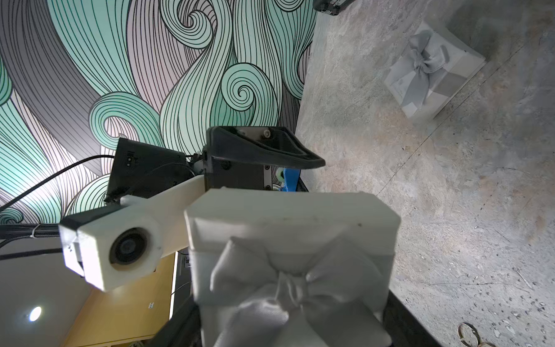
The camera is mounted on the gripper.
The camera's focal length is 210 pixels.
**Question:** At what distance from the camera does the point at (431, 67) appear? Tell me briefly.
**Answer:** About 0.199 m from the camera.

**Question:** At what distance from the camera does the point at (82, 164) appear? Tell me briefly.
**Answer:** About 0.674 m from the camera.

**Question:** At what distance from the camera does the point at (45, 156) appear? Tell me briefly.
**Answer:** About 0.649 m from the camera.

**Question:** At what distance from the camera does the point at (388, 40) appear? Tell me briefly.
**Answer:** About 0.312 m from the camera.

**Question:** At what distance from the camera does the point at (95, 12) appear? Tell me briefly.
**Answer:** About 0.530 m from the camera.

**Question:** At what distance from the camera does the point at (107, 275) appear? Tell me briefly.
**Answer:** About 0.112 m from the camera.

